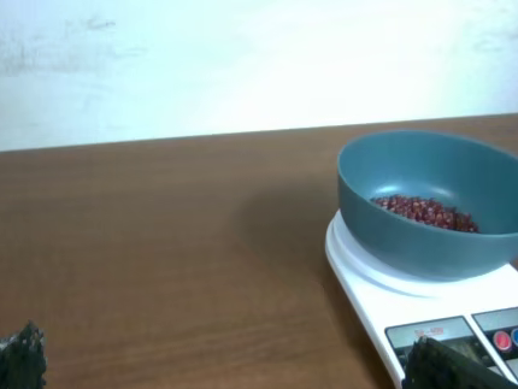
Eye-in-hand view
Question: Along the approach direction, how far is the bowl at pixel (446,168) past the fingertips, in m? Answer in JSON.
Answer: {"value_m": 0.297}

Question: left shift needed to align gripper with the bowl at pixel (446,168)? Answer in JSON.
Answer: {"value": false}

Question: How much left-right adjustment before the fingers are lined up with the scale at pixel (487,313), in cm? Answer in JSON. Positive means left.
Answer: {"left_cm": -20.0}

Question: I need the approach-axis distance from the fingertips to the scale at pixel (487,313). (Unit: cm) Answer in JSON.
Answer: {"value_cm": 16.9}

